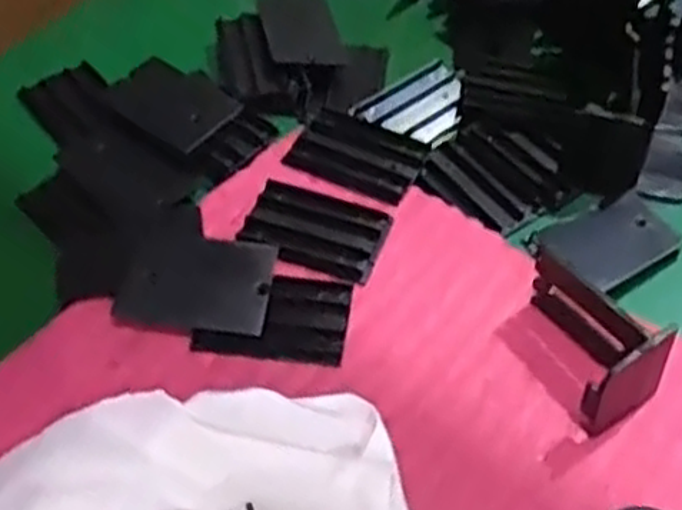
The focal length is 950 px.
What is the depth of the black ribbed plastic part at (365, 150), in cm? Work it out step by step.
Edge pixels: (301, 134), (417, 178)
True size: about 5.3 cm
Size in the image = sqrt((417 - 301)^2 + (178 - 134)^2) = 124 px
Distance from the camera = focal length * true size / size in the image = 950 * 5.3 / 124 = 40.6 cm
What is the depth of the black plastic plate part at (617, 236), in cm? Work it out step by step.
Edge pixels: (535, 241), (681, 239)
True size: about 5.9 cm
Size in the image = sqrt((681 - 535)^2 + (241 - 239)^2) = 146 px
Distance from the camera = focal length * true size / size in the image = 950 * 5.9 / 146 = 38.4 cm
